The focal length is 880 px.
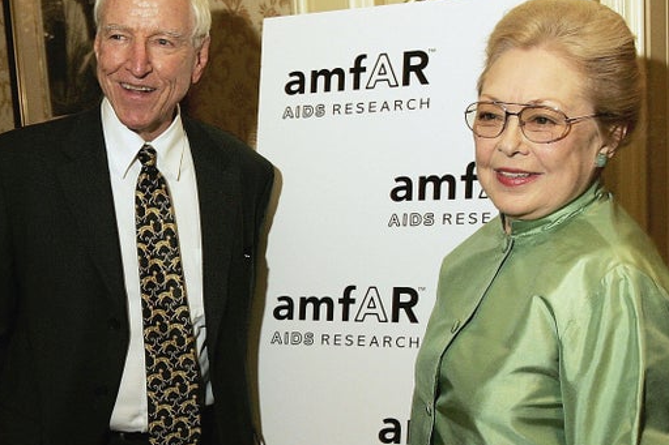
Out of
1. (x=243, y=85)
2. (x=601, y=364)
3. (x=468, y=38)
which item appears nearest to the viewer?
(x=601, y=364)

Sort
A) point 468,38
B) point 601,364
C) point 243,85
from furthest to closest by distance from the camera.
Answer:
point 243,85 > point 468,38 > point 601,364

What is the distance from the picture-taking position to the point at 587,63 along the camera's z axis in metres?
1.18

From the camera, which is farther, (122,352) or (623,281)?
(122,352)

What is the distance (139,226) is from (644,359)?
1.06 meters

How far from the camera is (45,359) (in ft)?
5.78

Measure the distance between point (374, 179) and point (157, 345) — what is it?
21.8 inches

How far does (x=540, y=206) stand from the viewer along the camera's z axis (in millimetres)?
1226

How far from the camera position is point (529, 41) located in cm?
120

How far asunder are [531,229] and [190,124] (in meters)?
0.96

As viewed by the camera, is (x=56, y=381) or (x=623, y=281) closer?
(x=623, y=281)

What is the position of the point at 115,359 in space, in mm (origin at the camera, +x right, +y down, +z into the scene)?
(-434, 272, 1741)

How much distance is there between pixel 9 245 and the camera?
175cm

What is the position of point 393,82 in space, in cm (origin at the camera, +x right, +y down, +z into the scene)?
(12, -28, 181)

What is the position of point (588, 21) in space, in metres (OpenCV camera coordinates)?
(0.34, -0.27, 1.18)

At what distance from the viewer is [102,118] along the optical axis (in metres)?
1.87

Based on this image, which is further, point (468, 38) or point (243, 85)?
point (243, 85)

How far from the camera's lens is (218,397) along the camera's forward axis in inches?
72.0

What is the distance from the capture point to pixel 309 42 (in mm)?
1908

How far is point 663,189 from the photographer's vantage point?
1934mm

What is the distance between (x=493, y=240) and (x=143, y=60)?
82cm

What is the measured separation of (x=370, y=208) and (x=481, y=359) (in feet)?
2.17

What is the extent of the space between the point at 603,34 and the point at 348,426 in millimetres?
993
